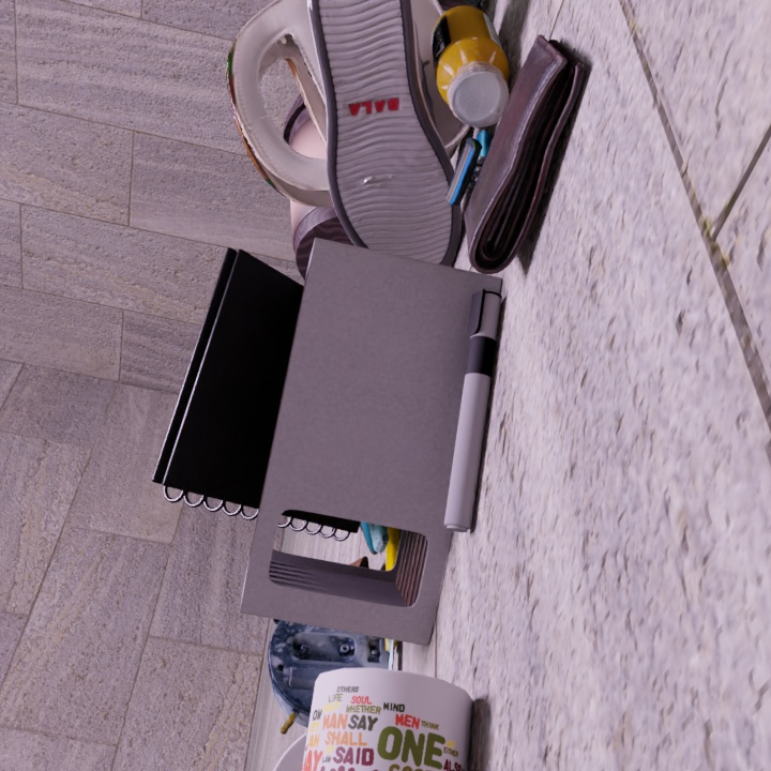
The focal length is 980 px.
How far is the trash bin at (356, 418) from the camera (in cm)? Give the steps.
Edges: (418, 261), (341, 631)
Actual size parallel to the image plane ≈ 24.6 cm
Apparent size = √((418 - 341)² + (631 - 261)²) = 378 px
Depth = focal length · actual size / apparent size = 980 · 24.6 / 378 = 63.8 cm
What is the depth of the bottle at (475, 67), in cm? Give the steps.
Edges: (465, 6), (477, 129)
Actual size parallel to the image plane ≈ 9.1 cm
Apparent size = √((477 - 465)² + (129 - 6)²) = 124 px
Depth = focal length · actual size / apparent size = 980 · 9.1 / 124 = 71.9 cm
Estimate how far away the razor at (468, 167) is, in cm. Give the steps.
Edges: (484, 129), (449, 204)
Actual size parallel to the image plane ≈ 5.6 cm
Apparent size = √((484 - 449)² + (204 - 129)²) = 83 px
Depth = focal length · actual size / apparent size = 980 · 5.6 / 83 = 66.1 cm
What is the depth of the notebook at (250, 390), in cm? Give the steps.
Edges: (246, 252), (246, 520)
Actual size parallel to the image plane ≈ 19.8 cm
Apparent size = 520 - 252 = 268 px
Depth = focal length · actual size / apparent size = 980 · 19.8 / 268 = 72.4 cm
